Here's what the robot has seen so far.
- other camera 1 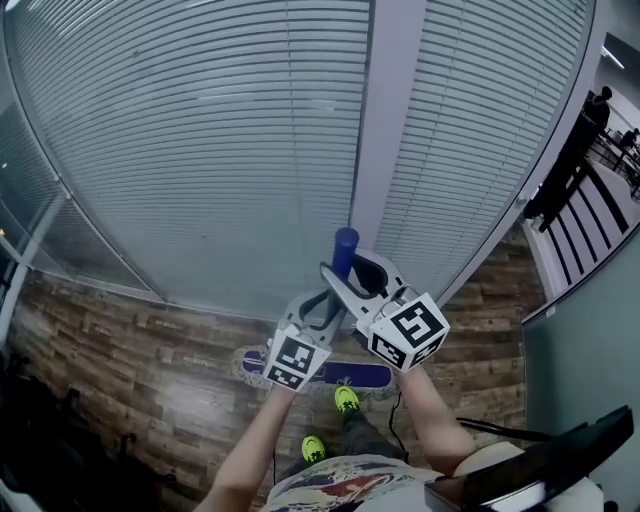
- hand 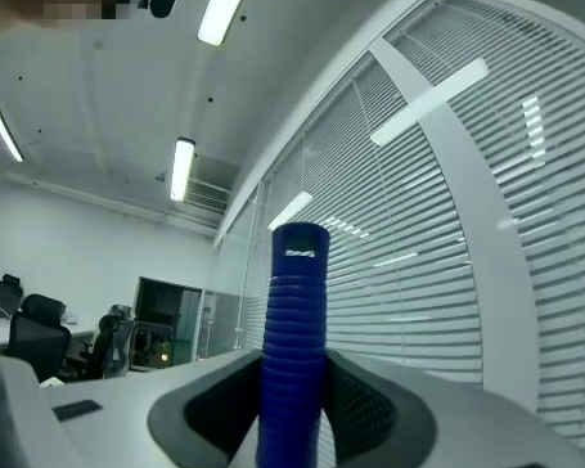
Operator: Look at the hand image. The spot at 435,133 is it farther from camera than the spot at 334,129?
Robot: no
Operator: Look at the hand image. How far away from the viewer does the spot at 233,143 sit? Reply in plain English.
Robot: 2.90 metres, roughly.
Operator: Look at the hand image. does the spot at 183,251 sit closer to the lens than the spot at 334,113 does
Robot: no
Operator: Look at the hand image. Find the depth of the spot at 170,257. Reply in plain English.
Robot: The camera is 3.39 metres from the spot at 170,257.
